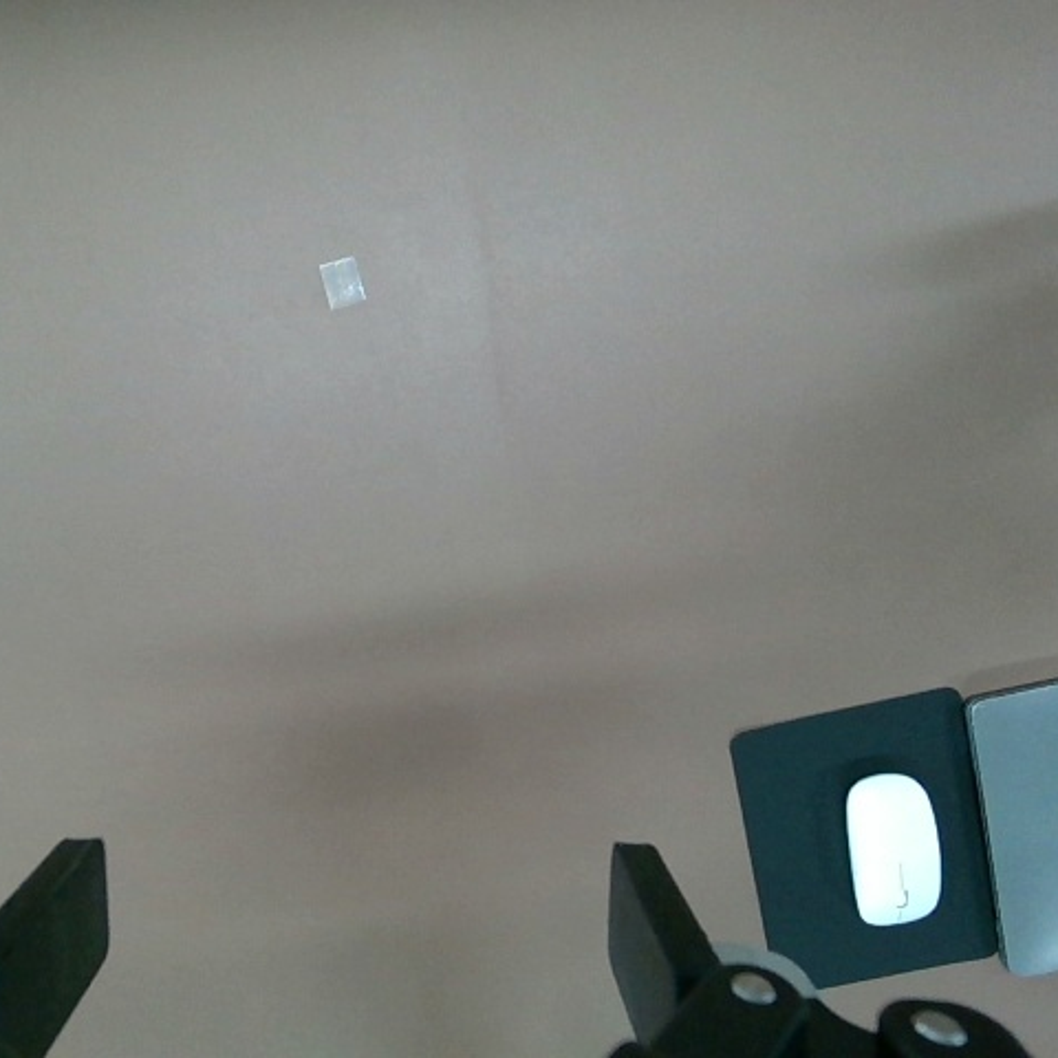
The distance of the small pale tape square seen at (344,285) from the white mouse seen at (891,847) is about 540 millimetres.
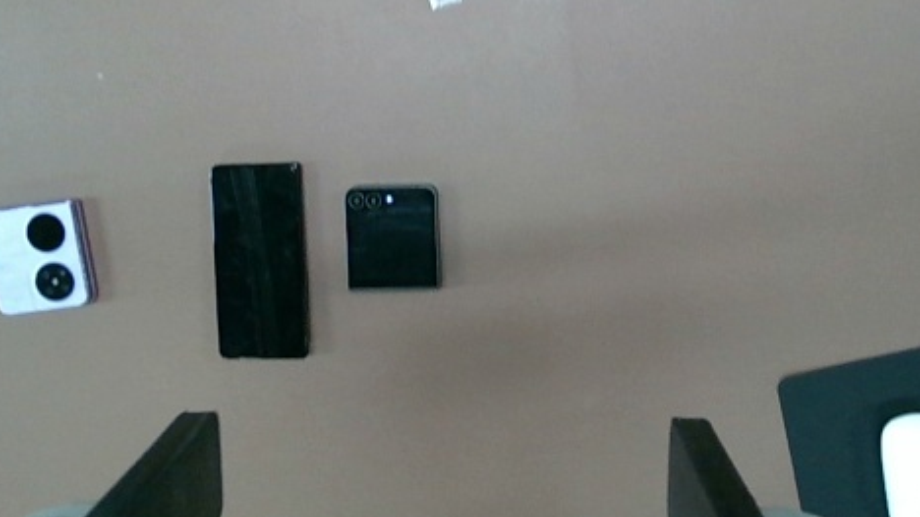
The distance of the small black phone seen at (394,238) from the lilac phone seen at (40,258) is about 284 millimetres.
